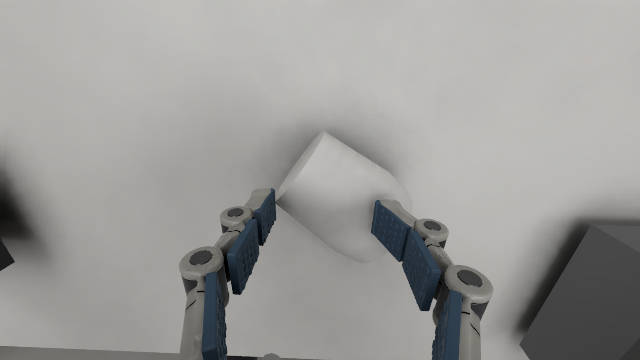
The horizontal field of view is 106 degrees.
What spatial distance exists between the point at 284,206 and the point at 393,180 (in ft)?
0.244

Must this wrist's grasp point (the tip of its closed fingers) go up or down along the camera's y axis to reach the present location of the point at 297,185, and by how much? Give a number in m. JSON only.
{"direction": "up", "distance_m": 0.019}

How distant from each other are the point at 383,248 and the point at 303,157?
0.082 meters

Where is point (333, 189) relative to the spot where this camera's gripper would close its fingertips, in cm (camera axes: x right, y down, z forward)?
(0.2, -1.7, 0.4)

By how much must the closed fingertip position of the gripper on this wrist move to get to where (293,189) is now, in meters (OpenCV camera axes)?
(-0.021, -0.017, 0.005)

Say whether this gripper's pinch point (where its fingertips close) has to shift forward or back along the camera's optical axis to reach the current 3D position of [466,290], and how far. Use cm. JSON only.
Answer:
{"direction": "back", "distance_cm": 5.8}

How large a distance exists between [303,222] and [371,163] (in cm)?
6.0

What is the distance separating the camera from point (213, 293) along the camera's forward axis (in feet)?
0.253

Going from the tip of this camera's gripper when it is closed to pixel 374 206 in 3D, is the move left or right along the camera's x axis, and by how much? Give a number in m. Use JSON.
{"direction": "right", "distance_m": 0.027}

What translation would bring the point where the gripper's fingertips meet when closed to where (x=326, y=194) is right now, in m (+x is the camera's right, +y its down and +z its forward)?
(-0.002, -0.014, 0.004)

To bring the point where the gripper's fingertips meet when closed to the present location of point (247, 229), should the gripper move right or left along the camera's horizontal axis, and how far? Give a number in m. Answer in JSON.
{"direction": "left", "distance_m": 0.038}

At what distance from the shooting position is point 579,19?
0.155m

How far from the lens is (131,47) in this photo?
167 mm

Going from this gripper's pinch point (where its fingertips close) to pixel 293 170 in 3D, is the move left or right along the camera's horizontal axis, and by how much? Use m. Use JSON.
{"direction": "left", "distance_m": 0.025}

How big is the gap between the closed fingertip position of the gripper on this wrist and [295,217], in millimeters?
31

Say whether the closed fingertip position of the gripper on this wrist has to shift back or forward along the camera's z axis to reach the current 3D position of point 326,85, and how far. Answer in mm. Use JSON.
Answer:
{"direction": "forward", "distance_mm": 37}

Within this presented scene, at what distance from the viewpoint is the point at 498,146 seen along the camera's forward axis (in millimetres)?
191

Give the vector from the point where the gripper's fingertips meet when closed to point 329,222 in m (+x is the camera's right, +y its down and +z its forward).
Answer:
(0.000, 0.003, 0.010)

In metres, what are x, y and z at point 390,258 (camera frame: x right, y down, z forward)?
(0.070, 0.078, 0.240)

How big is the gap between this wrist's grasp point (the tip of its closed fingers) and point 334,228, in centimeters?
1.4
